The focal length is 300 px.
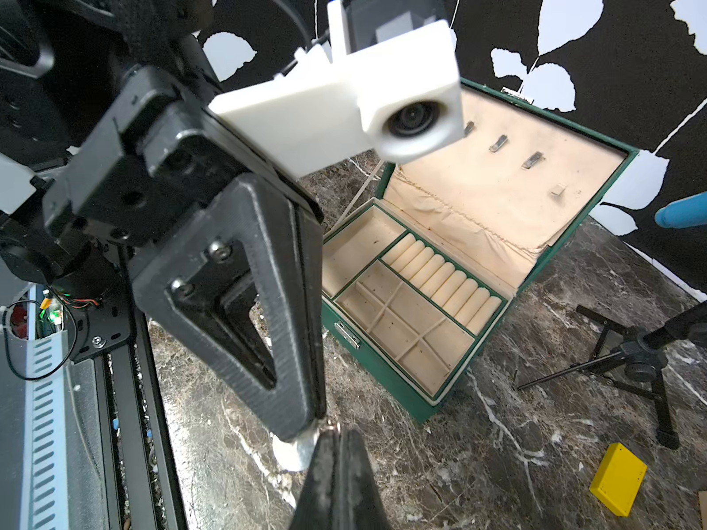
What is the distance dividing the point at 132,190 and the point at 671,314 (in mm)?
636

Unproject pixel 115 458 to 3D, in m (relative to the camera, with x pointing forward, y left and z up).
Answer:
(0.293, 0.252, -0.191)

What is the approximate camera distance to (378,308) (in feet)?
1.169

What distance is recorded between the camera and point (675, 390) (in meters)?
0.387

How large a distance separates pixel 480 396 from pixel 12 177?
52.0 centimetres

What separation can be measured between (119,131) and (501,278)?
0.379 m

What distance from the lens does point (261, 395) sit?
0.091 m

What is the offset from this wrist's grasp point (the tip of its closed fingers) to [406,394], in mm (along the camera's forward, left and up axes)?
(231, -62, -79)

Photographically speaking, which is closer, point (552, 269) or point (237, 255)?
point (237, 255)

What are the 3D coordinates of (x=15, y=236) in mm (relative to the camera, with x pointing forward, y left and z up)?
(259, 317, 25)

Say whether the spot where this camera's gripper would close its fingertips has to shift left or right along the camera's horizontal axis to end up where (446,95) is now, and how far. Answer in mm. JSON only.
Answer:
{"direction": "right", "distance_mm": 31}

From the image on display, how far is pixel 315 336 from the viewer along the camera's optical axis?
0.097m

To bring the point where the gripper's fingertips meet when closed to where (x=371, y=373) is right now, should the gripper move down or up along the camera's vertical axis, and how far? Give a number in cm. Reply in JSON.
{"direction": "down", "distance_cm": 7.2}

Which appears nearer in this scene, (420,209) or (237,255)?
(237,255)

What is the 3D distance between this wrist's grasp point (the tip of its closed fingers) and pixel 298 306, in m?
0.042

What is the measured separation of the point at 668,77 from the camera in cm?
42.1

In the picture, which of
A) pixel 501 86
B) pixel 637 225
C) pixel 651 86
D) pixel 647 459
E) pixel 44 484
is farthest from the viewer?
pixel 501 86

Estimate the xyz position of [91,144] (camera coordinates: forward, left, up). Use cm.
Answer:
(8.6, 8.0, 3.4)

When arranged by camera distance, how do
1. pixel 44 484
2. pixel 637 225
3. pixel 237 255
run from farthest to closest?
1. pixel 637 225
2. pixel 44 484
3. pixel 237 255

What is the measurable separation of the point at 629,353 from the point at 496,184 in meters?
0.205

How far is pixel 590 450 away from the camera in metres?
0.342

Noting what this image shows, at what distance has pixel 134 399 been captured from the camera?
325mm

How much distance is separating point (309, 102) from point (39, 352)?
1.542 ft

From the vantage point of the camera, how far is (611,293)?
0.457m

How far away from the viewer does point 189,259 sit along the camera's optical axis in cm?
9.4

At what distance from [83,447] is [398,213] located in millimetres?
453

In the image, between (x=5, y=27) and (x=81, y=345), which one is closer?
(x=5, y=27)
